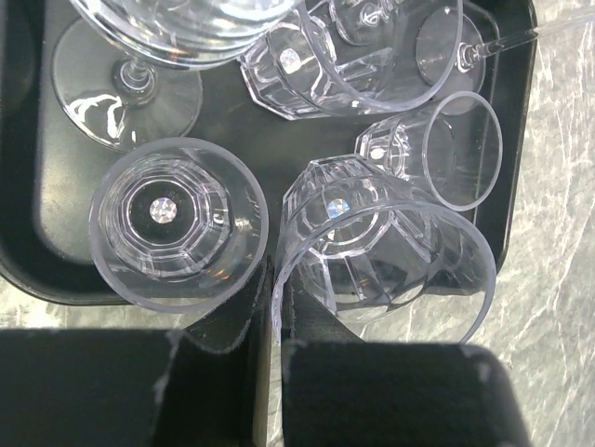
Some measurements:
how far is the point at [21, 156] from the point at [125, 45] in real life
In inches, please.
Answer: 4.6
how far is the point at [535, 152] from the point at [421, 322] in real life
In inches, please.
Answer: 8.0
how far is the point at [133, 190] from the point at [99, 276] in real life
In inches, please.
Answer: 1.8
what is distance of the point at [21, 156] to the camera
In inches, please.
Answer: 6.3
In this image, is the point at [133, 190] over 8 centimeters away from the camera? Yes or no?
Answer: yes
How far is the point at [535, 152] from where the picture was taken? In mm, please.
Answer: 347
